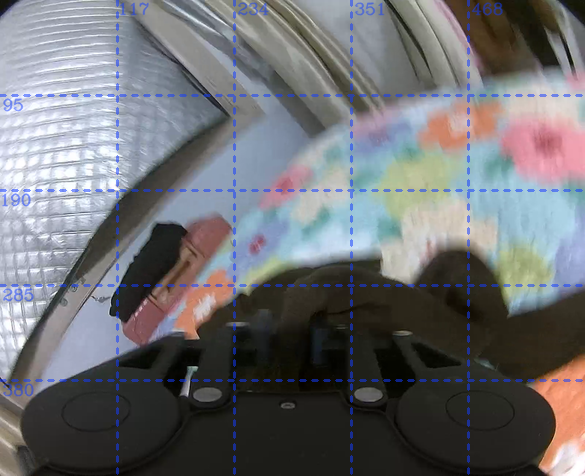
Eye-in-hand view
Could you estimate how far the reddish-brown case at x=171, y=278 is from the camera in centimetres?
66.2
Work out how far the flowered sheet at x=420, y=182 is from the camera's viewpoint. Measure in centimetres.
27.9
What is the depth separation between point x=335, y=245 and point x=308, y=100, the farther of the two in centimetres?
65.3
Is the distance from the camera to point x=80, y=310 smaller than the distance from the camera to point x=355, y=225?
no
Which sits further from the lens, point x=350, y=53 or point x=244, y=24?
point x=350, y=53
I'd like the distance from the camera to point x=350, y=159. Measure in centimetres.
42.6
